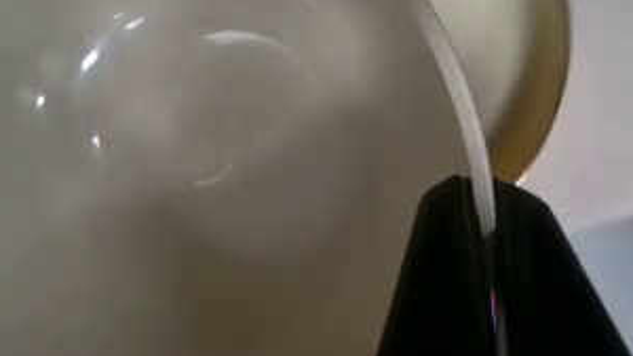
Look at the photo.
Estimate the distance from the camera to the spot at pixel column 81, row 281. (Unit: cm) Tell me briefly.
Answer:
Around 19.9 centimeters.
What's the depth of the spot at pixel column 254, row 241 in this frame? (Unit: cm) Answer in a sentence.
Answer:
That's 19.7 centimeters.
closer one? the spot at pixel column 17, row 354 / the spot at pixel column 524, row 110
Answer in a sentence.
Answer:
That would be the spot at pixel column 17, row 354.
